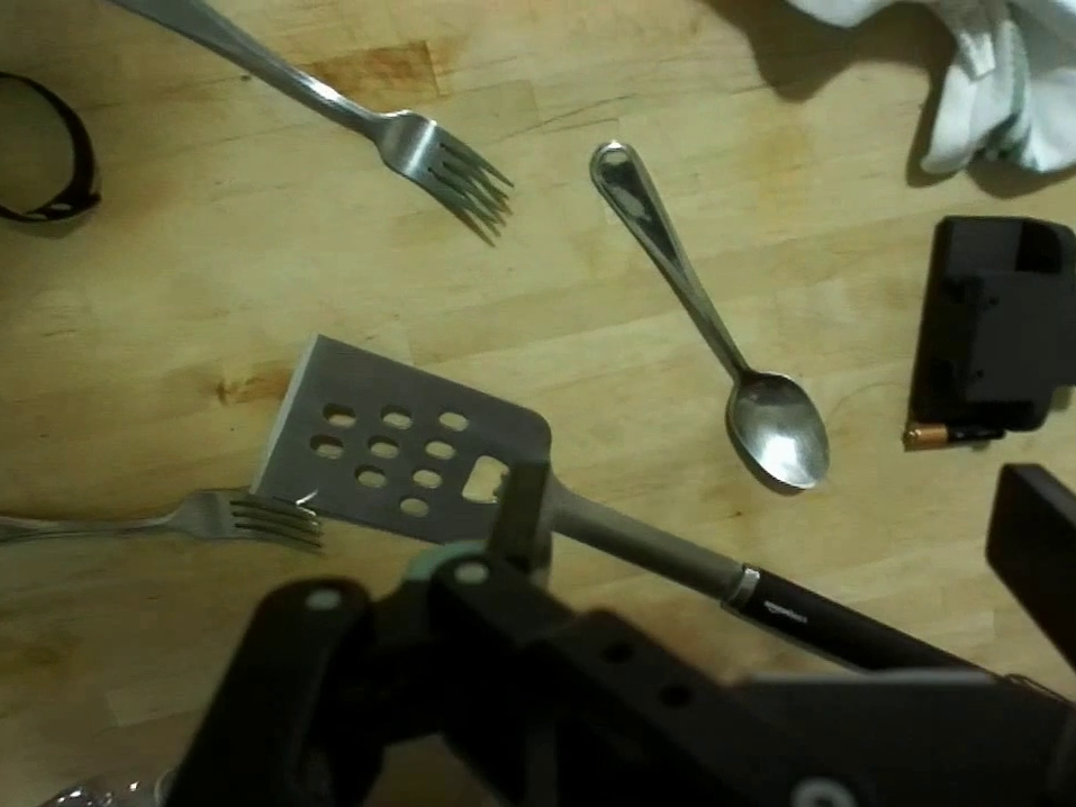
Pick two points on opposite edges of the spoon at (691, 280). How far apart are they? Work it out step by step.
True size ≈ 19.2 cm
Edges: (612, 142), (810, 487)
Apparent size = √((810 - 612)² + (487 - 142)²) = 398 px
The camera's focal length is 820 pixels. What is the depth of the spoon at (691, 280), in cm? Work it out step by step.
Depth = focal length · true size / apparent size = 820 · 19.2 / 398 = 39.6 cm
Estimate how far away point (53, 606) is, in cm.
42.7
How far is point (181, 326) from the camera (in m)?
0.385
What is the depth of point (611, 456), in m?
0.425
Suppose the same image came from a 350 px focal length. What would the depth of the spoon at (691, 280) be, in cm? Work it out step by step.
Depth = focal length · true size / apparent size = 350 · 19.2 / 398 = 16.9 cm
